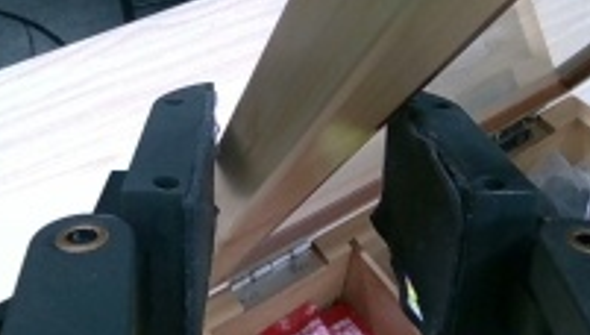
- In this picture, how far from the camera is point 265,151? Report lengths in inches. Reply in plain English.
- It's 3.8 inches away.
- In this picture, how far from the camera is point 344,268? Report lengths in inches. Reply in plain English.
- It's 10.5 inches away.
- In this picture, how far from the camera is point 488,242? Report lengths in inches. Reply in plain English.
- It's 3.1 inches away.
- In this picture, how far from the camera is point 36,16? Report lengths in inches. Reply in plain English.
- It's 56.4 inches away.
